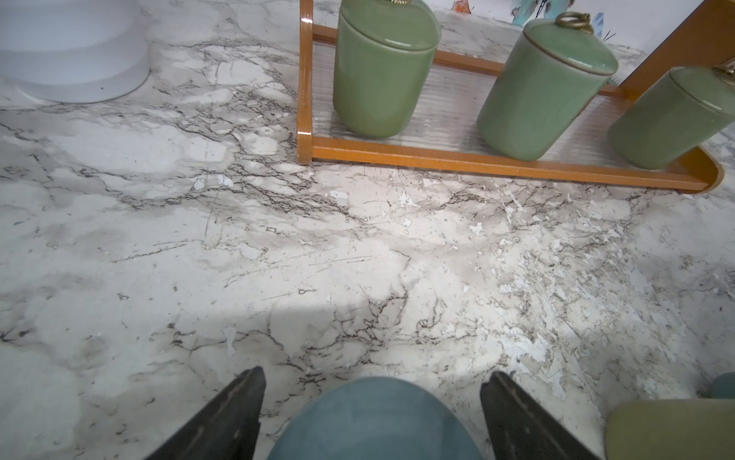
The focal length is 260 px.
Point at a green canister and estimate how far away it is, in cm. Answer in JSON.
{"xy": [389, 34], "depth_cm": 16.5}
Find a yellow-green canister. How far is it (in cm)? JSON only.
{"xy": [649, 144], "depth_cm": 27.4}
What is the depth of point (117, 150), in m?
0.19
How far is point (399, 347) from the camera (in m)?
0.17
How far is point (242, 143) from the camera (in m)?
0.22
